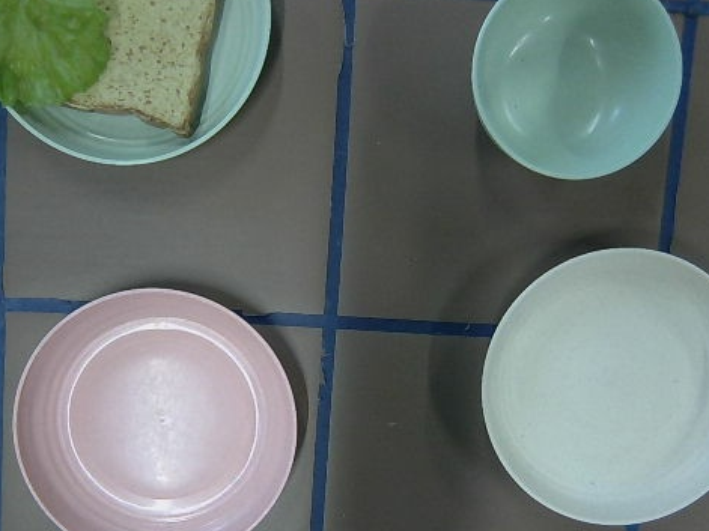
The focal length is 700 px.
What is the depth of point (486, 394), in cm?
49.6
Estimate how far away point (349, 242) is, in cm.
51.1
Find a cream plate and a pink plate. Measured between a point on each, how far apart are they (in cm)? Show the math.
Cream plate: at (622, 385), depth ≈ 51.8 cm
Pink plate: at (154, 421), depth ≈ 52.1 cm
Gap in the image plane ≈ 34.9 cm
Depth gap = 52.1 - 51.8 = 0.3 cm
Distance = √(gap in the image plane² + depth gap²) = √(34.9² + 0.3²) = 34.9 cm
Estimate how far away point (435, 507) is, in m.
0.532
